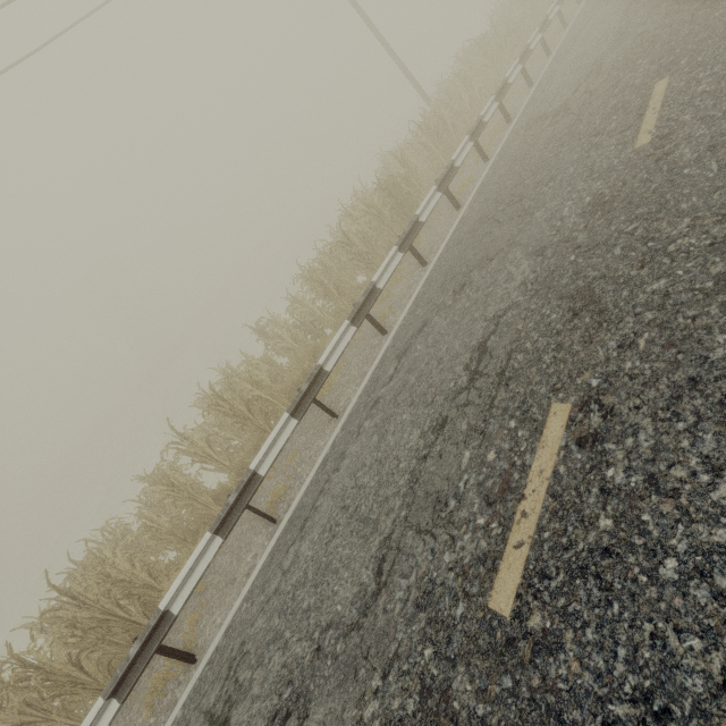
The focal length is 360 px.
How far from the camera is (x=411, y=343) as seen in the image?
6.04 meters

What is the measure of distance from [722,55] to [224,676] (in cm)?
1008

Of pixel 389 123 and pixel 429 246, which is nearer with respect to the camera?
pixel 429 246

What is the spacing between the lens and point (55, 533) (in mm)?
29734

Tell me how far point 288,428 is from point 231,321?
32.8 m

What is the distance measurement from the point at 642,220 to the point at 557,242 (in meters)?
0.98

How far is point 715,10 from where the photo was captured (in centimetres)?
568

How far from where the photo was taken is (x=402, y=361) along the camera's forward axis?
5.87m

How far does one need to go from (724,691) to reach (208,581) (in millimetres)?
6710

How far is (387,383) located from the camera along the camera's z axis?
5.76 metres

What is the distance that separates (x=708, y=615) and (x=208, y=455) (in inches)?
323

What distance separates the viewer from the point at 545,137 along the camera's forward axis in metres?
7.38

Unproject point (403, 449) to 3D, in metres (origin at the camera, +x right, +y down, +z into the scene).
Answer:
(0.49, 1.06, 4.42)

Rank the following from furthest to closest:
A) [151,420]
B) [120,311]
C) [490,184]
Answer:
[120,311] > [151,420] > [490,184]

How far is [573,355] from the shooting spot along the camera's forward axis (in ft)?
11.4

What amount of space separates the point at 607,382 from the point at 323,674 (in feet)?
11.7

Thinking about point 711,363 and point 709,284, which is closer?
point 711,363

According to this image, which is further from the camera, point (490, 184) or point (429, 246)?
point (429, 246)

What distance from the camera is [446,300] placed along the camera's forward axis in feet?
19.9

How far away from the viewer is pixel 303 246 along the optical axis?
33.7 m

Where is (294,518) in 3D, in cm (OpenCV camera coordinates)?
(-100, 227, 529)

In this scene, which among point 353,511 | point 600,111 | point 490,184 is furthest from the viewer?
point 490,184
